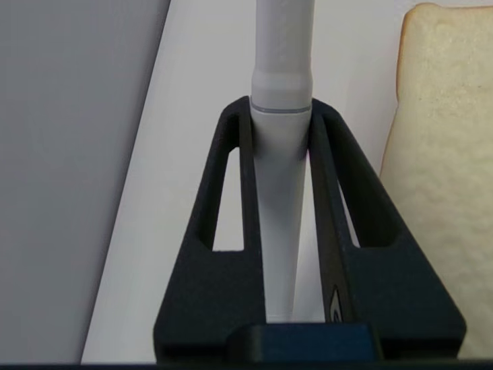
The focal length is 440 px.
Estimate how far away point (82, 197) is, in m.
0.256
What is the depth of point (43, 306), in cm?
23.8
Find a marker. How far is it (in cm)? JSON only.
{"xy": [280, 101], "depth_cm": 11.0}
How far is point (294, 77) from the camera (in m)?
0.108
